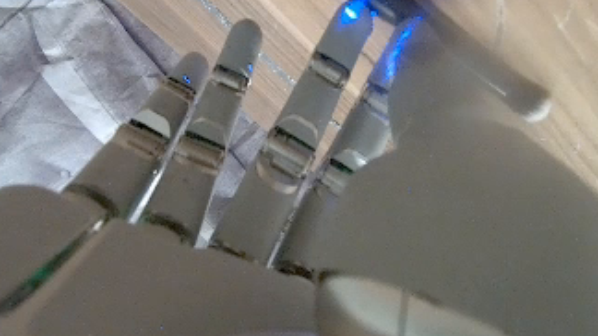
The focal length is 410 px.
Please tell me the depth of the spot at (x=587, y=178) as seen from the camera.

Approximately 7.1 inches.

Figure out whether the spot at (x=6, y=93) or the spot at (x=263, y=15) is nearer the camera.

The spot at (x=263, y=15).

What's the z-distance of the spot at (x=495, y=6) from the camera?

Approximately 5.1 inches.

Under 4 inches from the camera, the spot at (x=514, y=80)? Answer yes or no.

No.

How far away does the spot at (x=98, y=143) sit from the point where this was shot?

Approximately 19.8 inches.

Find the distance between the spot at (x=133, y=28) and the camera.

Approximately 19.9 inches.

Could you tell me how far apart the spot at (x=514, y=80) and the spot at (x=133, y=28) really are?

Approximately 18.8 inches.

